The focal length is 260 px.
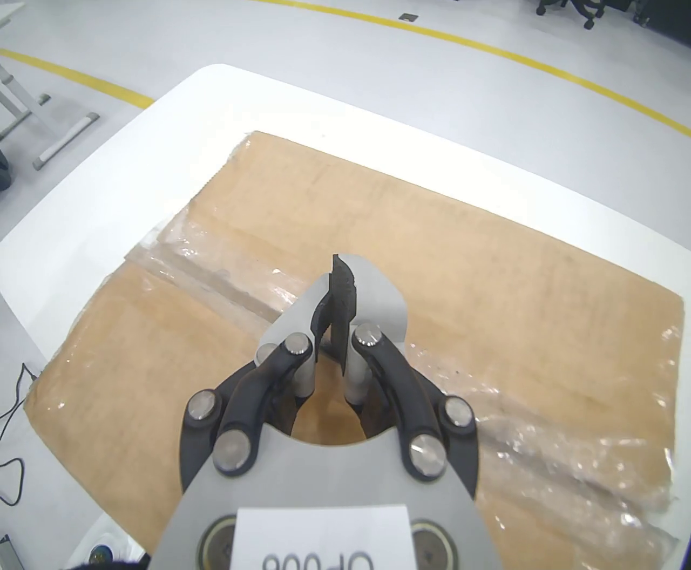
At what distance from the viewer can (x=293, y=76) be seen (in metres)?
1.491

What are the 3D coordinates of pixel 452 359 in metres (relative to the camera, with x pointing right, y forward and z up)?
(0.058, 0.125, -0.041)

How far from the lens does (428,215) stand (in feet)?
0.532

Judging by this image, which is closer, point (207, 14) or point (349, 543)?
point (349, 543)

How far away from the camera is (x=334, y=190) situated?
0.175 m

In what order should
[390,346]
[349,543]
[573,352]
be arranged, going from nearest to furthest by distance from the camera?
1. [349,543]
2. [390,346]
3. [573,352]

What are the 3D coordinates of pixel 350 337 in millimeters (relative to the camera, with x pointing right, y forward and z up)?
(6, 89, -21)

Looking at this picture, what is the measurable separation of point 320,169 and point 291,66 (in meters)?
1.827

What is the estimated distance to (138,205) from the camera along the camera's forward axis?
1.316ft

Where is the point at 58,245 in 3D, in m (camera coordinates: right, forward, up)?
(-0.432, 0.385, 0.049)

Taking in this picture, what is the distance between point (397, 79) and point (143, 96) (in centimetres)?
154.1

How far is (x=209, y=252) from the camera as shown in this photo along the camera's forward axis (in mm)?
159

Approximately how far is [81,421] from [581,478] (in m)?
0.248

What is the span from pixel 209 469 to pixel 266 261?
113 millimetres

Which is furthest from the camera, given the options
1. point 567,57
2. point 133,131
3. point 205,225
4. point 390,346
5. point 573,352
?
point 567,57

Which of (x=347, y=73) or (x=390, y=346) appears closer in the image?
(x=390, y=346)

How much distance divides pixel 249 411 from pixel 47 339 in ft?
1.466

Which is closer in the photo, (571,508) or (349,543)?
(349,543)

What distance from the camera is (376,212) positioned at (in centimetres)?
16.5

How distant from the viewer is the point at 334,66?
150.2 centimetres

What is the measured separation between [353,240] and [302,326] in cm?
7.8

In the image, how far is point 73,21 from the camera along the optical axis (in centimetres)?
220.3

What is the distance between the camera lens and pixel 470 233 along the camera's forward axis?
0.507 feet
